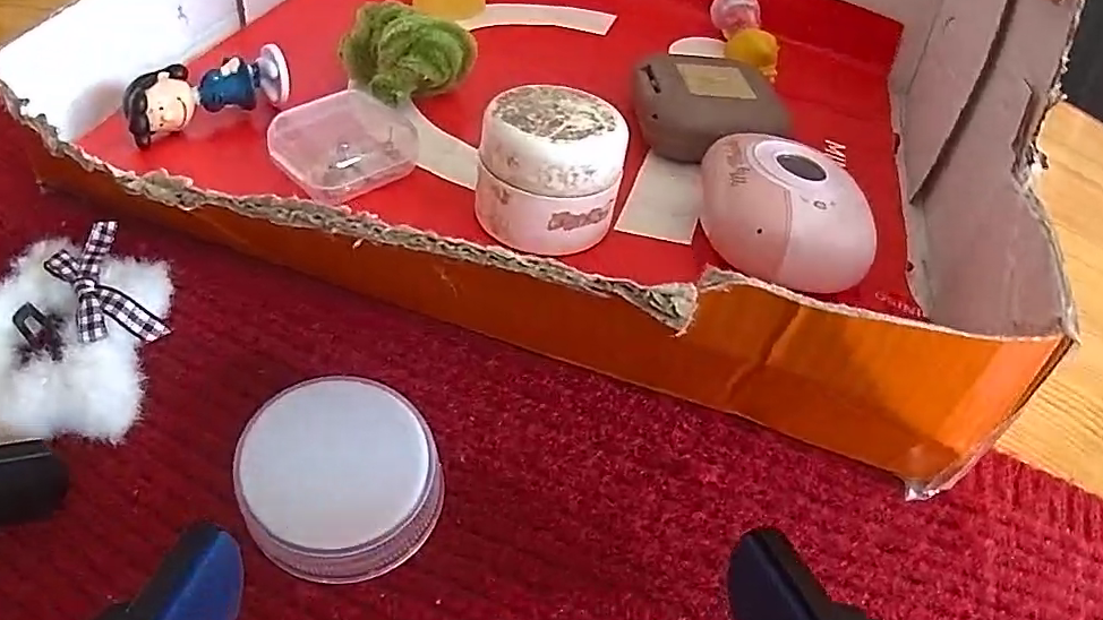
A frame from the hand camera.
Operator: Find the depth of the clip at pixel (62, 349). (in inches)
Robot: About 5.6 in from the camera.
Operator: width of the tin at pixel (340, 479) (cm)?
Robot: Roughly 3.8 cm.
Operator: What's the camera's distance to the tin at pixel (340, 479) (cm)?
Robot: Around 12.2 cm.
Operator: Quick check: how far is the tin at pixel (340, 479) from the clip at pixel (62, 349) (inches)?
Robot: approx 3.1 in
